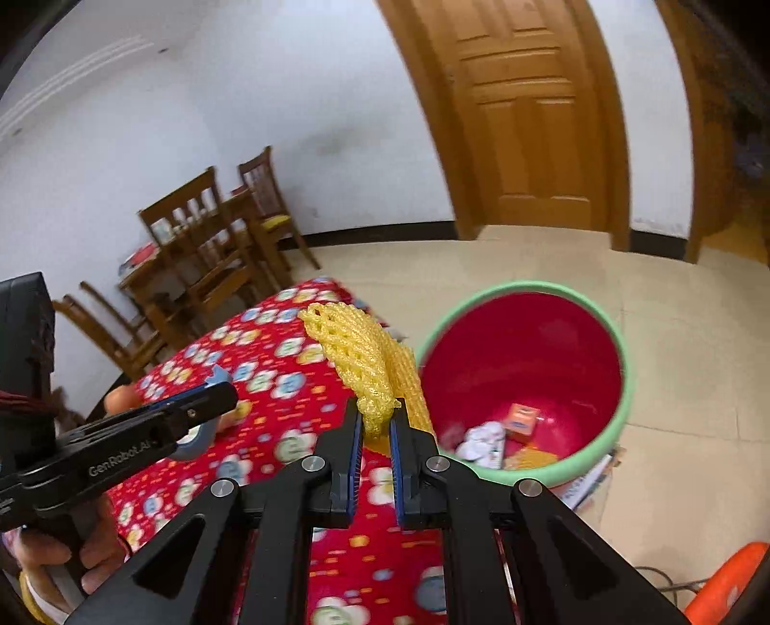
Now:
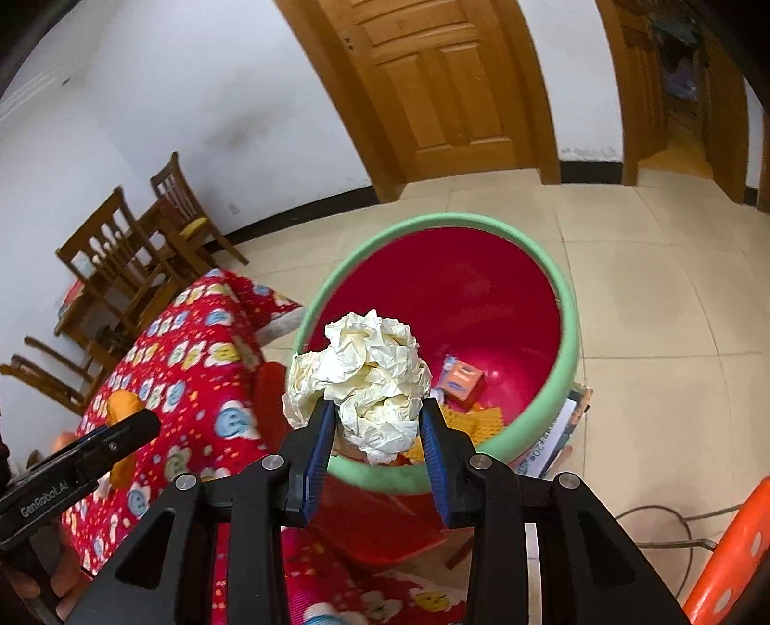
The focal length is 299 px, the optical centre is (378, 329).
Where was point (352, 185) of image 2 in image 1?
[435, 217]
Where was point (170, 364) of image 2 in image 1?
[279, 354]
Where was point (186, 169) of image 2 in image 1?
[276, 165]
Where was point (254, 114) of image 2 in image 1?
[352, 127]
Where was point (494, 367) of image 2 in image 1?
[550, 414]
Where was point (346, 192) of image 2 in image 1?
[428, 221]
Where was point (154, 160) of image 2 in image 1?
[242, 147]
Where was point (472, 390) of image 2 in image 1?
[533, 431]
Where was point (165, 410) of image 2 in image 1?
[276, 395]
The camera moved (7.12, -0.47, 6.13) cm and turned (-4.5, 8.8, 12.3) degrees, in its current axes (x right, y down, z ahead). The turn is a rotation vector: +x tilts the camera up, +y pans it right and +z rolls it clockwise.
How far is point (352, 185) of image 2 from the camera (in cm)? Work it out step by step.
In image 1: (435, 217)
Lens distortion: too large to triangulate
Estimated depth ≈ 156.0 cm
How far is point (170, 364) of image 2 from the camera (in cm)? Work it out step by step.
In image 1: (279, 354)
Lens distortion: too large to triangulate
Estimated depth ≈ 28.8 cm
